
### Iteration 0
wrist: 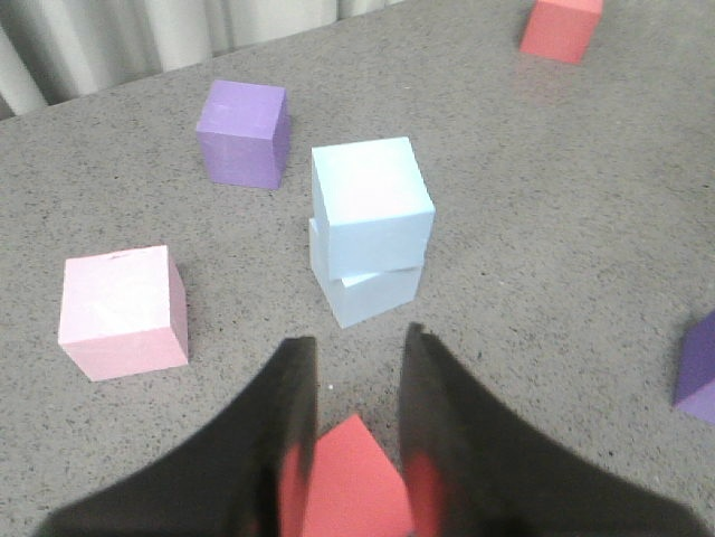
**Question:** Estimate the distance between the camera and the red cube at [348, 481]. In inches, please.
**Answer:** Somewhere near 11.0 inches.

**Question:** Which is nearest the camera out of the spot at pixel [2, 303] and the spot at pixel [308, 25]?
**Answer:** The spot at pixel [2, 303] is nearer.


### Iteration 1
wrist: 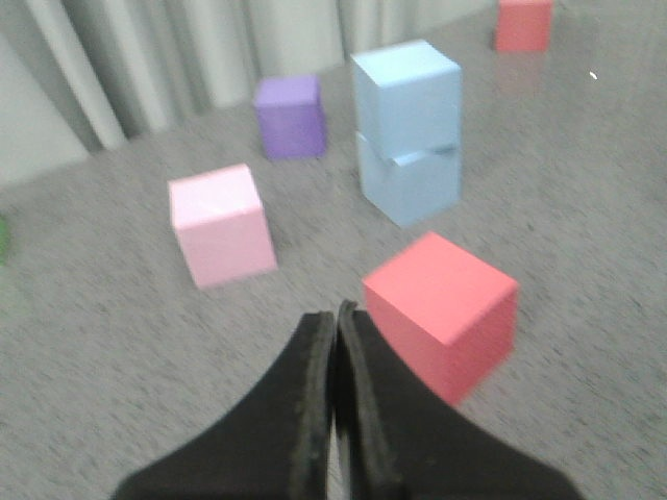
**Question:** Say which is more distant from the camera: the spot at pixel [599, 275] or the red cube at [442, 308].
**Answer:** That would be the spot at pixel [599, 275].

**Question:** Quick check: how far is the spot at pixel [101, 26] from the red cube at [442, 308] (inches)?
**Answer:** The distance is about 19.3 inches.

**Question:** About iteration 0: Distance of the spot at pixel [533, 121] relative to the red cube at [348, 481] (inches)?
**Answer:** Close to 15.1 inches.

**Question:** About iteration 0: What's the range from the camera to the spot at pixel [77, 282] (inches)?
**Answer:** 13.3 inches or so.

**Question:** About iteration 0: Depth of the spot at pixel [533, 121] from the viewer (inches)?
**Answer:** Roughly 20.7 inches.

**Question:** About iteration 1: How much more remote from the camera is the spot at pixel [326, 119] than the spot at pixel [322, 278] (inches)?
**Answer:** It's 7.9 inches farther away.

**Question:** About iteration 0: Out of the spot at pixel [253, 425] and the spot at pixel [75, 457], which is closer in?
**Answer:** Closer: the spot at pixel [253, 425]

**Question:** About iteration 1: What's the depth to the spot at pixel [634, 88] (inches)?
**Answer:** Roughly 21.9 inches from the viewpoint.

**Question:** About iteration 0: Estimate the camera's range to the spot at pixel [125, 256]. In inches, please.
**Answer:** Approximately 13.8 inches.

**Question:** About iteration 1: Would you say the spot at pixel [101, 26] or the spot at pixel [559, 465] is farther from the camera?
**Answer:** I think the spot at pixel [101, 26].

